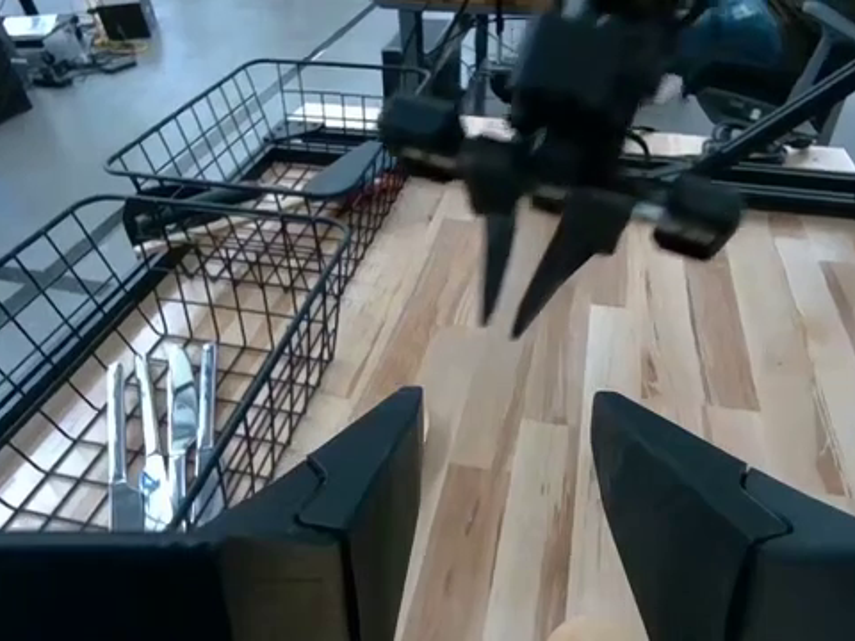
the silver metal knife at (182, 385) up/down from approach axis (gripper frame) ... down by 14.2 cm
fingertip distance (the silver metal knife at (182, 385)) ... 40.8 cm
